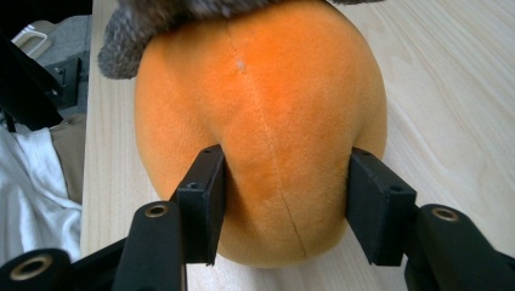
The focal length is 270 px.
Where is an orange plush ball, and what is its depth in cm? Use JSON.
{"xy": [260, 81], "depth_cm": 8.0}
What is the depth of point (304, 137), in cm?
8.1
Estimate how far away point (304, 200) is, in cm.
8.5
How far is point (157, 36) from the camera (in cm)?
9.5
